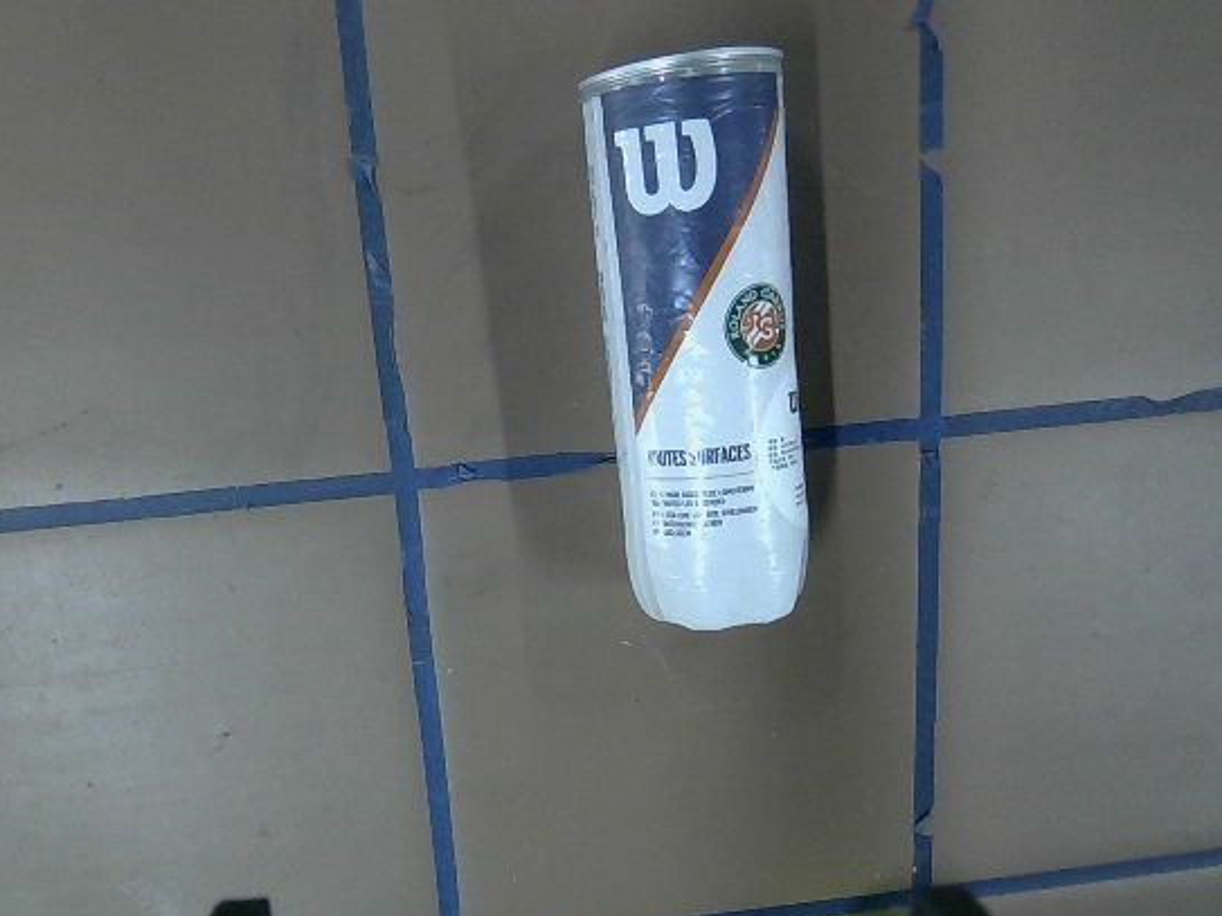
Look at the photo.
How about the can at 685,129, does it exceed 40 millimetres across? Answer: yes
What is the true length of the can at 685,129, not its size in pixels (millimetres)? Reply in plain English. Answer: Estimated 212 millimetres.
